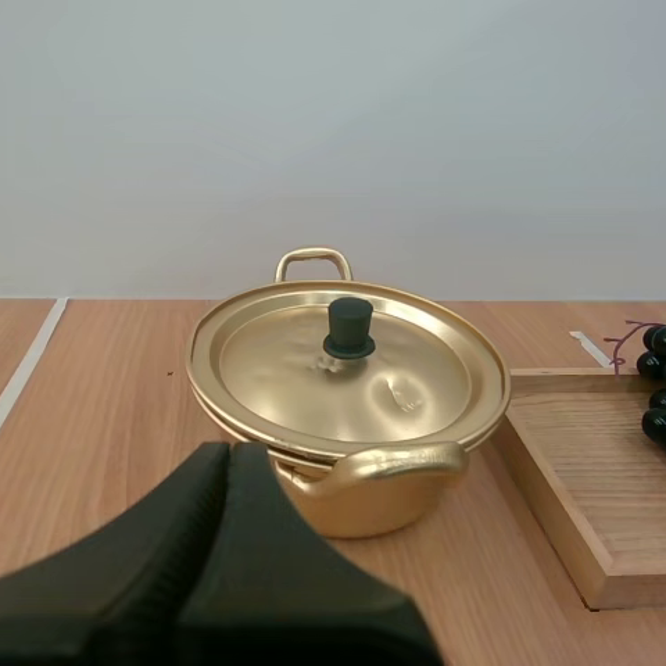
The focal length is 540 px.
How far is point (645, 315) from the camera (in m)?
0.497
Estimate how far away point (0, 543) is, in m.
0.259
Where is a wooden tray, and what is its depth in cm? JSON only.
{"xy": [634, 527], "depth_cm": 27.4}
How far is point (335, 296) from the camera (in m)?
0.347
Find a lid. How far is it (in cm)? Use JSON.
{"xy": [319, 368], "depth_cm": 27.0}
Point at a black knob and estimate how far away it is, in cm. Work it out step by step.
Position in the image: (347, 340)
Edge pixels: (349, 297), (349, 358)
Span in pixels = 358 - 297 = 61 px
True span ≈ 3.2 cm
Distance = focal length × true span / span in pixels = 540 × 3.2 / 61 = 28.3 cm
